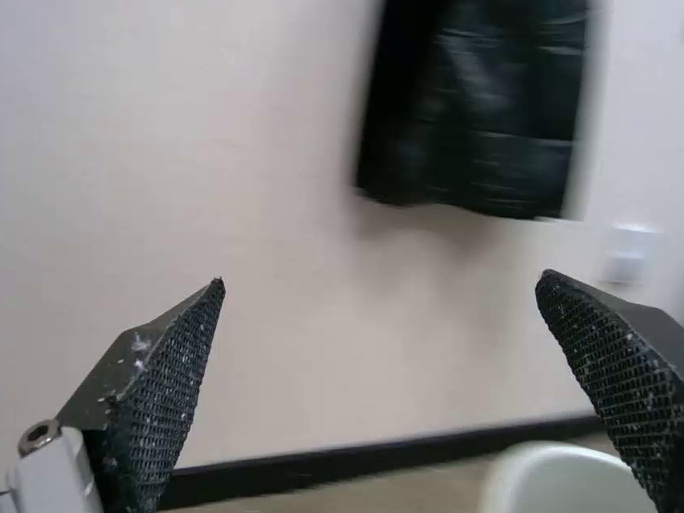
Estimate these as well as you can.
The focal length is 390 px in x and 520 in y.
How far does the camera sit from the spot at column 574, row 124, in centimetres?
It's roughly 45.0 centimetres from the lens.

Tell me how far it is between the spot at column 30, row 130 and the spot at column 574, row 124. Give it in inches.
I get 24.2 inches.

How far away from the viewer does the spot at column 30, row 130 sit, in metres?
0.428 metres or so.

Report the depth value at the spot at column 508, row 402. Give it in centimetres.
80.5 centimetres.

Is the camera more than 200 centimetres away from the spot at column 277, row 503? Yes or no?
no

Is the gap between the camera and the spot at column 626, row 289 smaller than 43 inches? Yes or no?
yes

